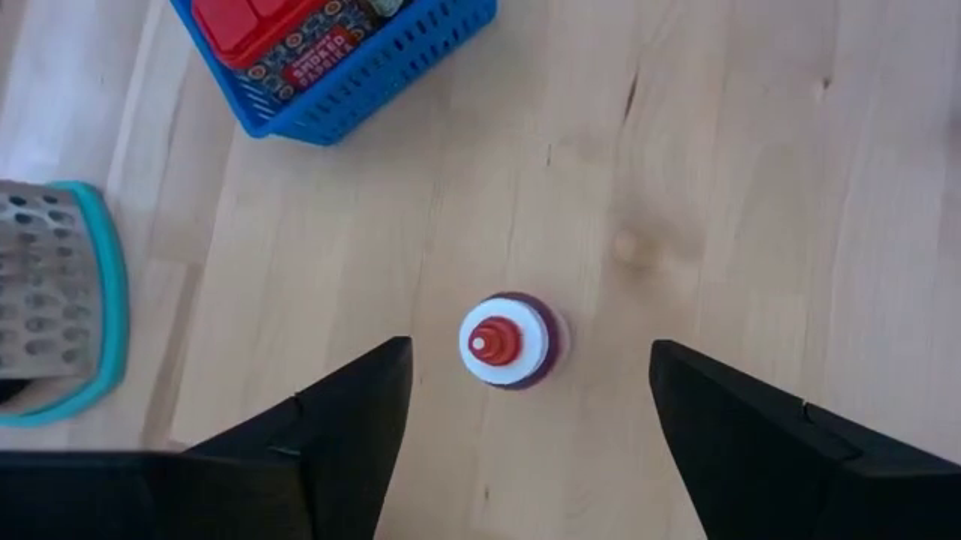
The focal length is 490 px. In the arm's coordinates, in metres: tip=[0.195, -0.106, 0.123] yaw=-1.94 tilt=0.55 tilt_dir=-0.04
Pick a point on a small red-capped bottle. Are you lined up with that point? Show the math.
Small red-capped bottle: pixel (515, 336)
Where the gripper would land: (545, 359)
Gap right in the image ~ -0.009 m
Gap up in the image ~ 0.007 m
Image right, in the arm's axes = (cos(yaw), sin(yaw)) = (cos(-1.94), sin(-1.94)) = (-0.361, -0.933)
Image up, in the arm's axes = (-sin(yaw), cos(yaw)) = (0.933, -0.361)
Move = gap right * image right + gap up * image up = -0.009 * (-0.361, -0.933) + 0.007 * (0.933, -0.361) = (0.010, 0.006) m
Goal = tip + move = (0.195, -0.106) + (0.010, 0.006) = (0.205, -0.100) m
Distance to move = sqrt(0.010**2 + 0.006**2) = 0.012 m
Lined up (within 0.02 m)? 0.012 < 0.02, so yes
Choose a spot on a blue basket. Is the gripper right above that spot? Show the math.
Blue basket: pixel (436, 23)
Where the gripper would land: (545, 359)
Gap right in the image ~ -0.054 m
Gap up in the image ~ 0.166 m
Image right, in the arm's axes = (cos(yaw), sin(yaw)) = (cos(-1.94), sin(-1.94)) = (-0.361, -0.933)
Image up, in the arm's axes = (-sin(yaw), cos(yaw)) = (0.933, -0.361)
Move = gap right * image right + gap up * image up = -0.054 * (-0.361, -0.933) + 0.166 * (0.933, -0.361) = (0.174, -0.010) m
Goal = tip + move = (0.195, -0.106) + (0.174, -0.010) = (0.369, -0.116) m
Distance to move = sqrt(0.174**2 + (-0.010)**2) = 0.174 m
Lined up (within 0.02 m)? 0.174 >= 0.02, so no
